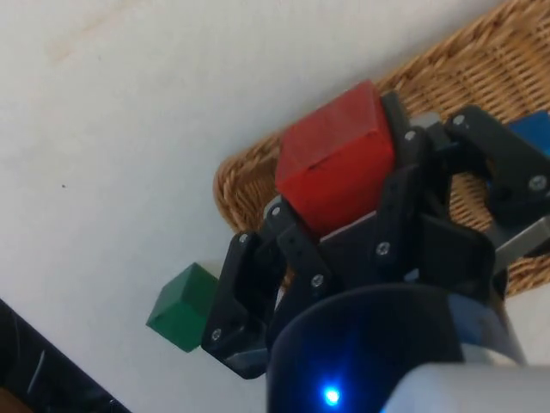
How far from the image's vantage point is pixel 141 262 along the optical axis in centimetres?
48.5

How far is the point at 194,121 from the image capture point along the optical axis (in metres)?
0.396

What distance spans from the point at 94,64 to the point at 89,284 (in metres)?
0.224

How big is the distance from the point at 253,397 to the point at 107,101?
35.6 centimetres

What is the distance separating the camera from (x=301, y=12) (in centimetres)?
34.2

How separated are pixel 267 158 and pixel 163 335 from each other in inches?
8.42

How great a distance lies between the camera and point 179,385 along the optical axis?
0.583m

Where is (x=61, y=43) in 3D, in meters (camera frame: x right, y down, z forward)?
(-0.153, -0.122, 0.374)

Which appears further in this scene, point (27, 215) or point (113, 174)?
point (27, 215)

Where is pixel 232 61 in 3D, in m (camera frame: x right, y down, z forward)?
(-0.031, -0.108, 0.366)

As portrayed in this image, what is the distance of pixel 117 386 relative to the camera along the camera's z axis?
1.968 ft

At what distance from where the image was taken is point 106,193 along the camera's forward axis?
445 millimetres

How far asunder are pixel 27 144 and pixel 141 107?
0.353 feet

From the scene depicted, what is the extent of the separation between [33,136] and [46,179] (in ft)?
0.130

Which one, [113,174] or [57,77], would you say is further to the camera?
[113,174]

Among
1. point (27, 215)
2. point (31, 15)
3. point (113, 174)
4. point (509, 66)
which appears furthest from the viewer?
point (27, 215)

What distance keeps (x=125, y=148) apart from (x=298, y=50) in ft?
0.525

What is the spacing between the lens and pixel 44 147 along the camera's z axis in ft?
1.398

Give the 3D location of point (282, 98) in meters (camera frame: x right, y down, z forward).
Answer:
(0.004, -0.085, 0.377)

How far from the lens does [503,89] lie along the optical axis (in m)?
0.341

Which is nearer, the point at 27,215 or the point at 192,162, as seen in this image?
the point at 192,162

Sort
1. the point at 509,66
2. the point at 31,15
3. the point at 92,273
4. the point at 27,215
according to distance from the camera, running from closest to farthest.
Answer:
1. the point at 509,66
2. the point at 31,15
3. the point at 27,215
4. the point at 92,273

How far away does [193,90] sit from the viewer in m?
0.382
